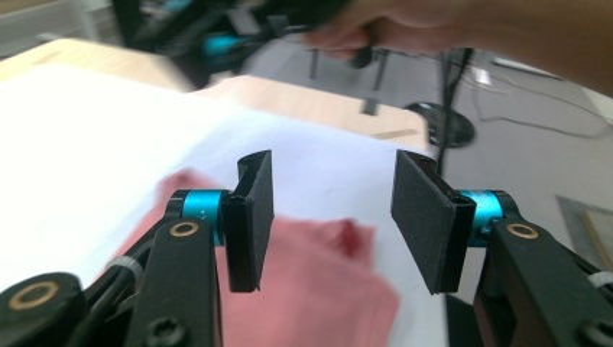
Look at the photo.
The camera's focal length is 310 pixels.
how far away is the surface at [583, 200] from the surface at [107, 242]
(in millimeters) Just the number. 1760
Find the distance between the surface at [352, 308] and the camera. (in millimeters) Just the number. 214
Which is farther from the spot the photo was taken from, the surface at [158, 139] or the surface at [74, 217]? surface at [158, 139]
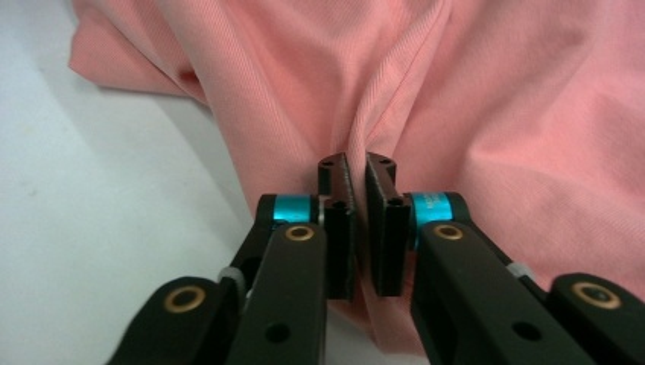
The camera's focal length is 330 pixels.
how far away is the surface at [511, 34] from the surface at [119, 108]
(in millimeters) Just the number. 159
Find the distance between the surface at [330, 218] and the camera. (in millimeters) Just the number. 78
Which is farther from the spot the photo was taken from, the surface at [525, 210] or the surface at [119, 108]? surface at [119, 108]
